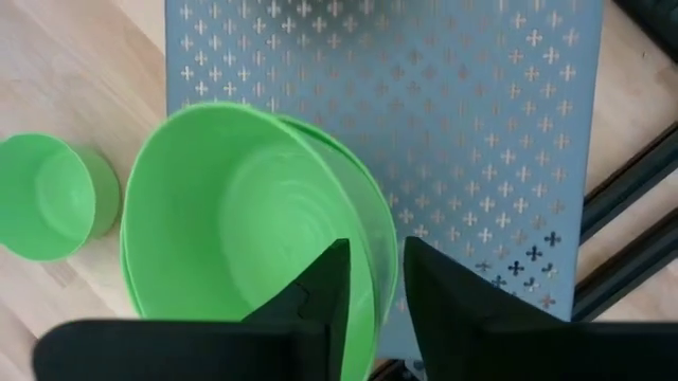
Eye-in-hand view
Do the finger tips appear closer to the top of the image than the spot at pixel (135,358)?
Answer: Yes.
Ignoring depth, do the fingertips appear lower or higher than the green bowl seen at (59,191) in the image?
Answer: In the image, the fingertips appear lower than the green bowl seen at (59,191).
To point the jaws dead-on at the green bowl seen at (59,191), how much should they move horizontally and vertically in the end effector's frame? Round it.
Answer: You'd move 31 centimeters left and 7 centimeters down.
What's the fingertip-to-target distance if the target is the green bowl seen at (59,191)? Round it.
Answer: 40 centimeters, roughly.
